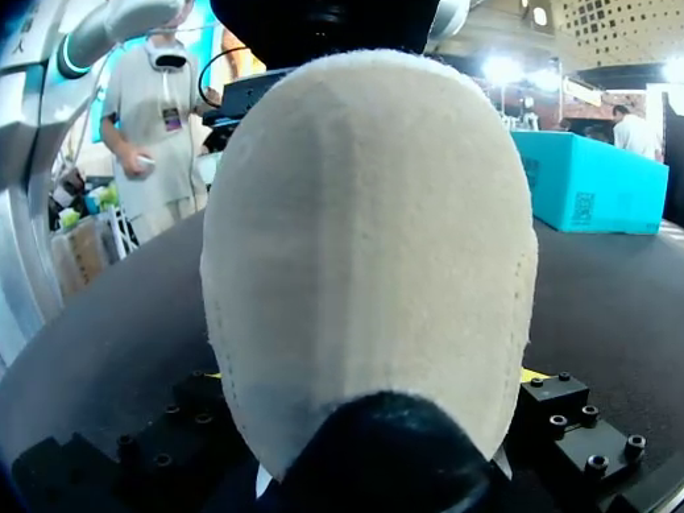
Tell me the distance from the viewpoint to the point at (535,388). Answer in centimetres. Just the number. 6.0
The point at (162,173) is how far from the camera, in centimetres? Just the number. 84.2
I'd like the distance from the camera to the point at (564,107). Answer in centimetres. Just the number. 314.5
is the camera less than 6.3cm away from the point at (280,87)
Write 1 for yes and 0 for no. 1
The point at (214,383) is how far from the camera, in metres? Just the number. 0.075
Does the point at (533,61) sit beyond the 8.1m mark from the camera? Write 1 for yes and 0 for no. 0
